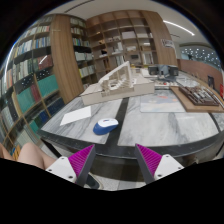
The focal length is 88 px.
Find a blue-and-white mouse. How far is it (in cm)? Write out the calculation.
Location: (106, 124)
Opposite edges: (93, 131), (117, 120)
Apparent size = sqrt((117 - 93)^2 + (131 - 120)^2) = 26 px
Actual size: about 10.8 cm
Depth = focal length * actual size / apparent size = 88 * 10.8 / 26 = 36.6 cm
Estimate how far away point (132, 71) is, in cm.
160.9
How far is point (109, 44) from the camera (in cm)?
243.5
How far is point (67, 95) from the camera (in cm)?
163.8
